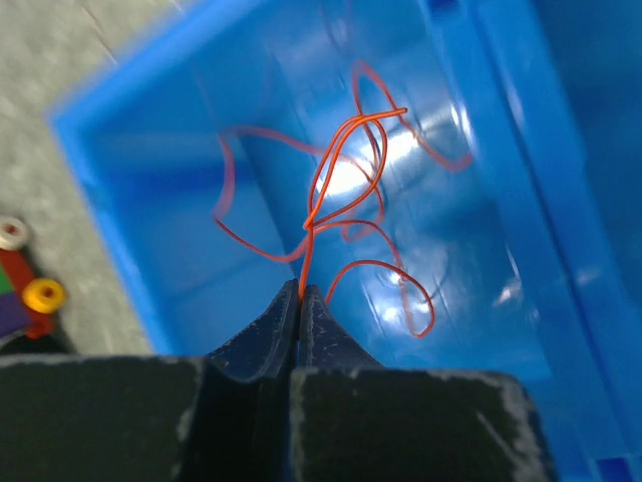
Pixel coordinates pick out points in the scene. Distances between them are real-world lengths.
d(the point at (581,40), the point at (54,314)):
436 millimetres
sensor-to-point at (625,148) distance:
175 millimetres
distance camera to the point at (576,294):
98 millimetres
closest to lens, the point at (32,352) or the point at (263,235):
the point at (263,235)
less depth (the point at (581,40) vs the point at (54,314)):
the point at (581,40)
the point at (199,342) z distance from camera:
170 millimetres
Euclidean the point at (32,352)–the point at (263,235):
267 millimetres
